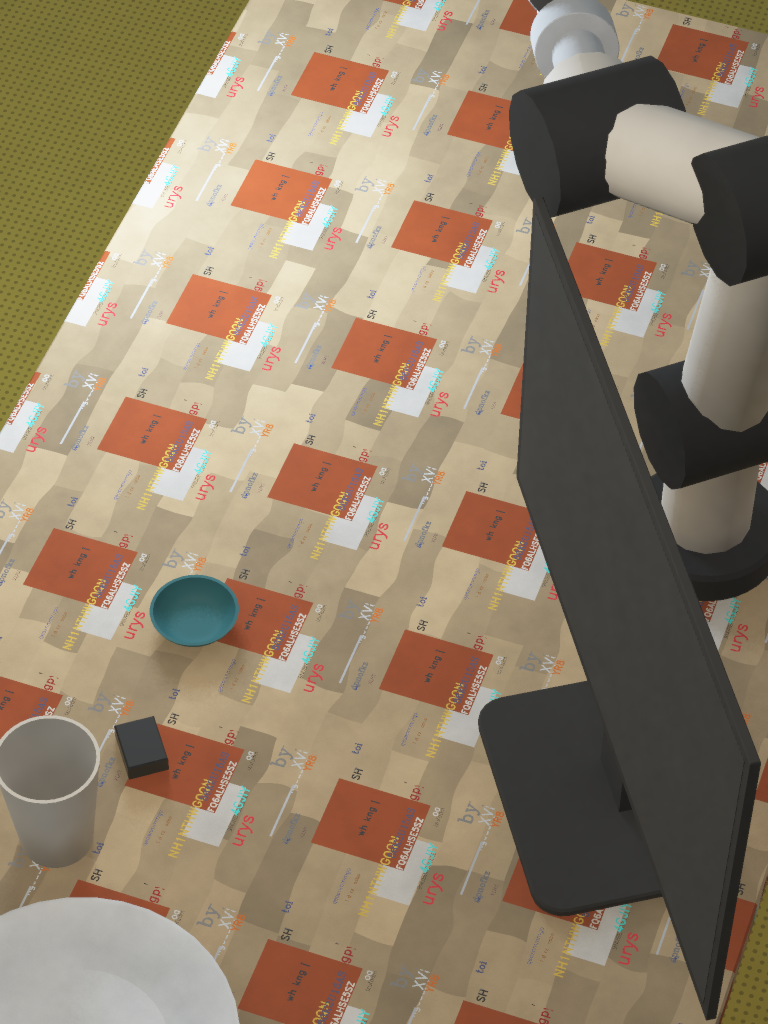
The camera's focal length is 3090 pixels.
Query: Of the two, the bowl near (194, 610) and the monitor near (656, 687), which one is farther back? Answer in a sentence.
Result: The bowl is the more distant one.
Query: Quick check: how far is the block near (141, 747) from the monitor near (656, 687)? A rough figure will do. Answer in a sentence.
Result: My estimate is 0.5 metres.
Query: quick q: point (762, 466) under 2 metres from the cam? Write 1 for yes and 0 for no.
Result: 0
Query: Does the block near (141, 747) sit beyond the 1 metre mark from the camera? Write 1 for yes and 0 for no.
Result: 1
